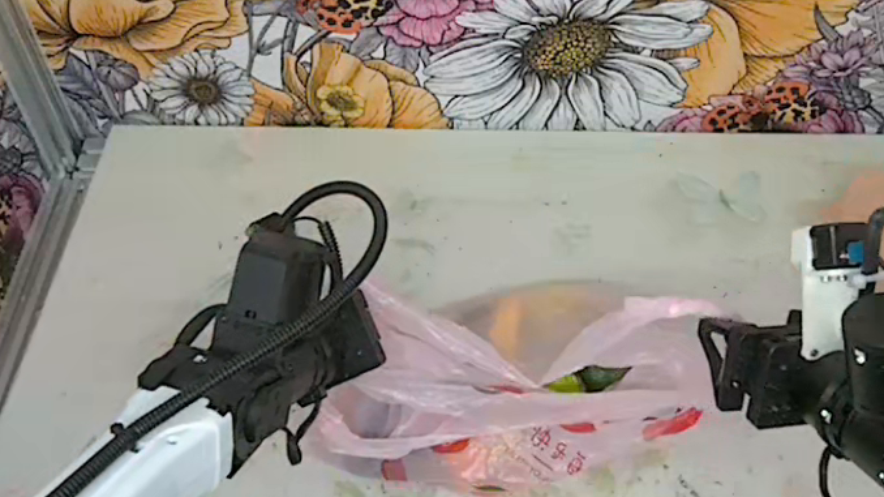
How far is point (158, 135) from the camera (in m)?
1.263
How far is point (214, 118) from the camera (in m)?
1.260
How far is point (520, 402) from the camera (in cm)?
84.6
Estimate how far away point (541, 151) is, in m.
1.244
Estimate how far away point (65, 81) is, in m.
1.207
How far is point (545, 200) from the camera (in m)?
1.186
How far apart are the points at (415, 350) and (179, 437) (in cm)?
31.3
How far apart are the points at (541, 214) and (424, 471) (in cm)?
37.7
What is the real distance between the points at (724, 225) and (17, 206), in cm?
84.0
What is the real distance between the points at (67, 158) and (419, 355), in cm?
66.0
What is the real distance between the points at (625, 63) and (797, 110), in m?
0.241
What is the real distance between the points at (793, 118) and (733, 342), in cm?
66.4
